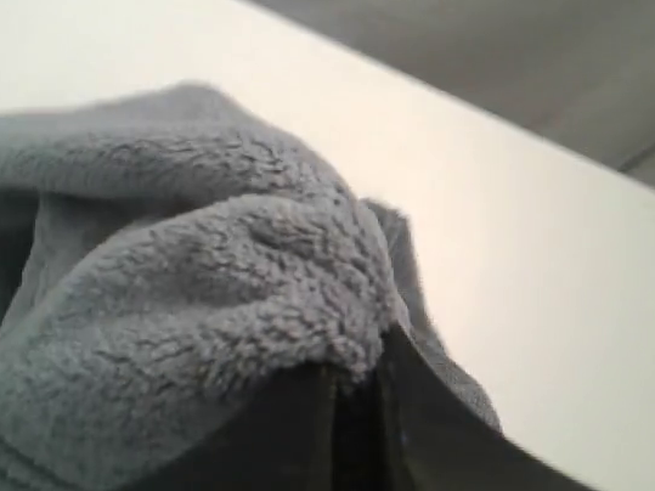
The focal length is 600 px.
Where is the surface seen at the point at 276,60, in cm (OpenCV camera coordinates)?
(-3.5, -12.6, 40.4)

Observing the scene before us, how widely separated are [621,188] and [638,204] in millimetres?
17

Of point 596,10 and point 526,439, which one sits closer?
point 526,439

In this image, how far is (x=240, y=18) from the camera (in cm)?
41.0

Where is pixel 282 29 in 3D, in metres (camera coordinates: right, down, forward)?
(-0.031, -0.151, 0.416)

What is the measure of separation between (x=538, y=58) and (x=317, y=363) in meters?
0.95

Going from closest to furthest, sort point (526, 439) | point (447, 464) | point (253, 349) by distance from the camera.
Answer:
point (447, 464) < point (253, 349) < point (526, 439)

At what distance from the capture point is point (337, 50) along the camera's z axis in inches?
16.64

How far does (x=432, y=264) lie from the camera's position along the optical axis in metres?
0.37

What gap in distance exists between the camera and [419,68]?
99.8cm

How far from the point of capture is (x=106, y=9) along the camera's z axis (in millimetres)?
384

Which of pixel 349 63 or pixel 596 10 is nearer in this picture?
pixel 349 63

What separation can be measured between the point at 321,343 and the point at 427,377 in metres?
0.02

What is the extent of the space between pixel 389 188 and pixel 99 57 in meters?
0.20

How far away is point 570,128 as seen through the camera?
3.362 ft

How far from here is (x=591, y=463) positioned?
0.34 meters

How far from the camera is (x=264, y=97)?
1.273 ft
